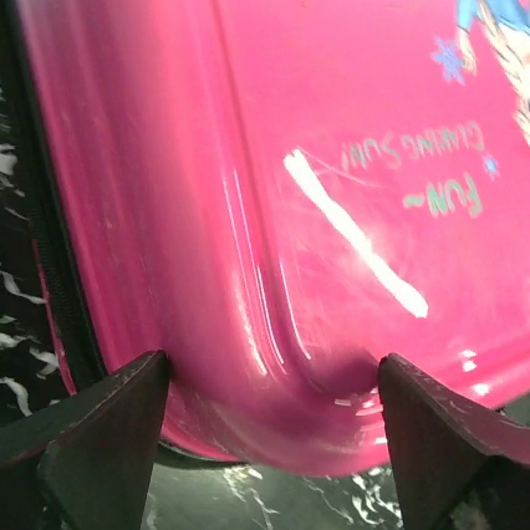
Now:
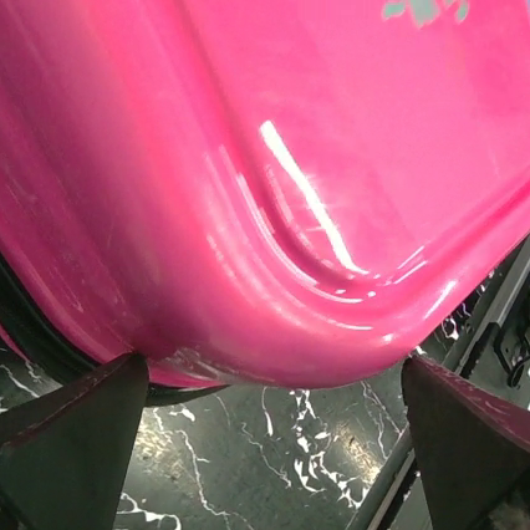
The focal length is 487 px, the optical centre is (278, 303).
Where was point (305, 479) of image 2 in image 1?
[365, 514]
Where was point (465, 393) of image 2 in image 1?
on the gripper
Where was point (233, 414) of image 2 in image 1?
hidden
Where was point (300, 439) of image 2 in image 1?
[356, 479]
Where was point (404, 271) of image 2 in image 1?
hidden
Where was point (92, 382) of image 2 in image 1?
on the gripper
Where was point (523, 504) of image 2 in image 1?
on the gripper
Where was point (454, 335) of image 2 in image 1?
hidden
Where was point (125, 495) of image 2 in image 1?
out of view
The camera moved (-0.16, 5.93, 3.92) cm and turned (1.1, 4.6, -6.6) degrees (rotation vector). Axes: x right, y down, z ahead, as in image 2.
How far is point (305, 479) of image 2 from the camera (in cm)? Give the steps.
Same point in image 1: (365, 514)
Lens distortion: small
Corrected for the turn = (365, 514) rotated by (-1.1, -4.6, 6.6) degrees = (301, 530)
Parallax in y = 530 − 479 = 51 px
Pixels from centre = 530 − 303 = 227 px
Depth = (focal length × move down − pixels from centre × move ahead) ÷ parallax = (487 × 5.93 − 227 × 3.92) ÷ 51 = (2887.91 − 889.84) ÷ 51 = 1998.07 ÷ 51 = 39.2 cm
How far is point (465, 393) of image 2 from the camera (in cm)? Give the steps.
Same point in image 1: it moves with the camera, so can't triangulate
Depth by eye ≈ 10.8 cm
